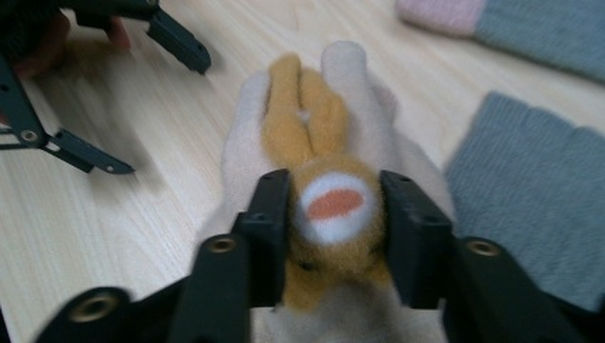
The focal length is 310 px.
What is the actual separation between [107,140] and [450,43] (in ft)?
0.764

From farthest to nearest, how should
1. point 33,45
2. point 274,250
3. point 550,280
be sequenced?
point 33,45 > point 550,280 > point 274,250

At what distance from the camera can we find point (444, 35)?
0.204m

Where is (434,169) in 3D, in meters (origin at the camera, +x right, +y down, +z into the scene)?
(0.072, -0.001, 0.168)

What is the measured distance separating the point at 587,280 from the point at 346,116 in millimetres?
126

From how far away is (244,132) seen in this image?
0.161 metres

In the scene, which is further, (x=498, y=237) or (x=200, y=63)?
(x=200, y=63)

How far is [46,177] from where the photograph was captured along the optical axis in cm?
19.6

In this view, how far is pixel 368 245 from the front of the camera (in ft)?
0.289

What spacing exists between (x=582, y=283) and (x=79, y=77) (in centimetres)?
32.0

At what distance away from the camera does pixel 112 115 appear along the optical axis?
8.23 inches

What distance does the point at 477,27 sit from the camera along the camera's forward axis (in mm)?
189

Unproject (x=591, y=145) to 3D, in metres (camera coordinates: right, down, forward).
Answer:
(0.151, -0.014, 0.161)

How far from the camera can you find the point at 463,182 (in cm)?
15.7

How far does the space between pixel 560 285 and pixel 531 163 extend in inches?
2.32

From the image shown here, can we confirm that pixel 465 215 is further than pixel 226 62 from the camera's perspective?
No

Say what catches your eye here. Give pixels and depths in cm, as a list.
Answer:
- grey sock (527,207): 14.8 cm
- orange mitten (321,186): 9.3 cm
- table (107,215): 18.2 cm
- grey-and-pink sock (500,22): 18.8 cm
- cream mitten (250,143): 15.5 cm

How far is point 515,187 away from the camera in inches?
6.02
